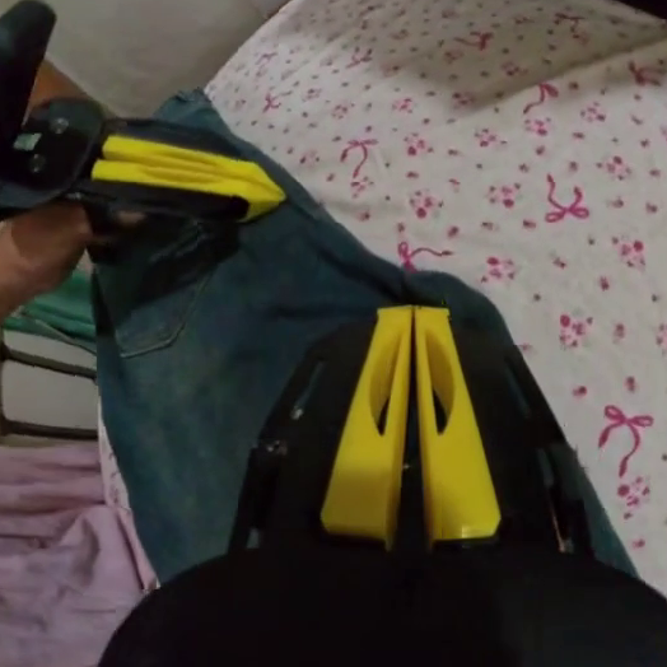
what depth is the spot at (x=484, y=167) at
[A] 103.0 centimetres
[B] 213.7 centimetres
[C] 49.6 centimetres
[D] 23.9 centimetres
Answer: D
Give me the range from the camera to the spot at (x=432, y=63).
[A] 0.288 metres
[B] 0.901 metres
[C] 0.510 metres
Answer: A
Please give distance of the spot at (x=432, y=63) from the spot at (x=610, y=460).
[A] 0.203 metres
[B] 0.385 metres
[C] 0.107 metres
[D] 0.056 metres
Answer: B
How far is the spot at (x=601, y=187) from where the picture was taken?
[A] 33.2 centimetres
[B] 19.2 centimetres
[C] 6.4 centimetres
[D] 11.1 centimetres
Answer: B
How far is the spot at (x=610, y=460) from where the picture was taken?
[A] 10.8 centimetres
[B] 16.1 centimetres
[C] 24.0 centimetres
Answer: B
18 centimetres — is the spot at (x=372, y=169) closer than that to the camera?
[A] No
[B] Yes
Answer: A
